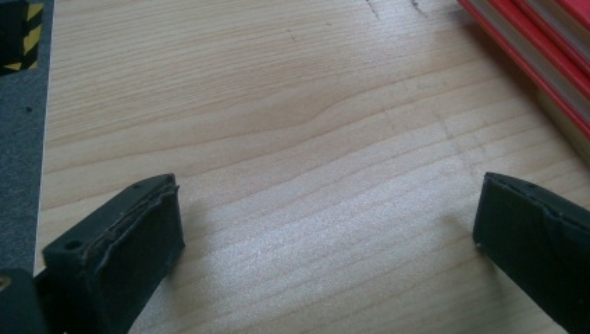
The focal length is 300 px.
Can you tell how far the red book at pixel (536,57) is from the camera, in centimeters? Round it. 11
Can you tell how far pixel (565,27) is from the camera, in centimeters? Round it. 10
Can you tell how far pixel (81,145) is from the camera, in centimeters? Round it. 11
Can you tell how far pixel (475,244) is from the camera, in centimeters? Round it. 10
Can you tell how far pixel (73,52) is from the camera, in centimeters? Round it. 14
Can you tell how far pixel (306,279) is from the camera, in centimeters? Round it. 9
